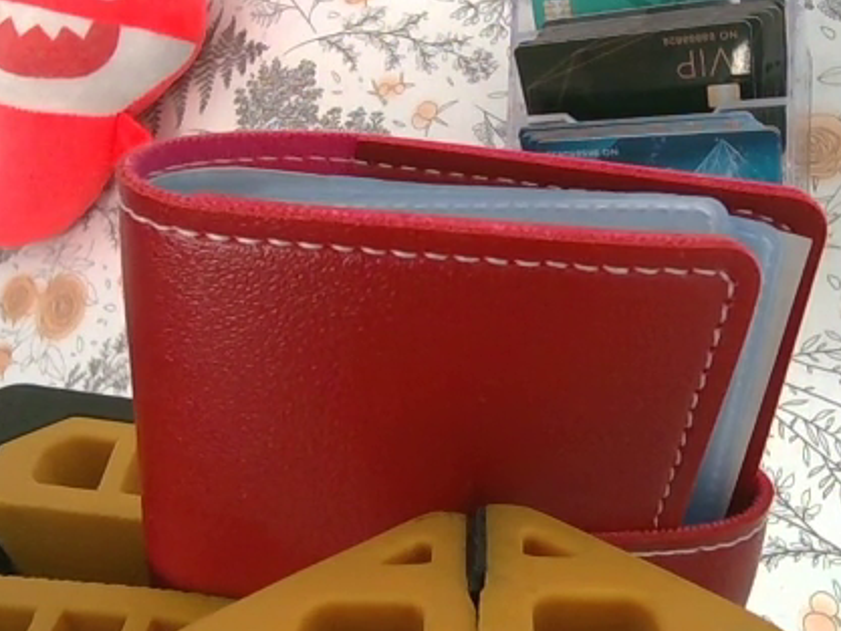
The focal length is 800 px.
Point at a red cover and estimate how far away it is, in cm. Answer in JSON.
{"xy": [347, 371], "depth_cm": 8.5}
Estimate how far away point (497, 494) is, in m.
0.093
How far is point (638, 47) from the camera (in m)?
0.282
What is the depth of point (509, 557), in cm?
7.9
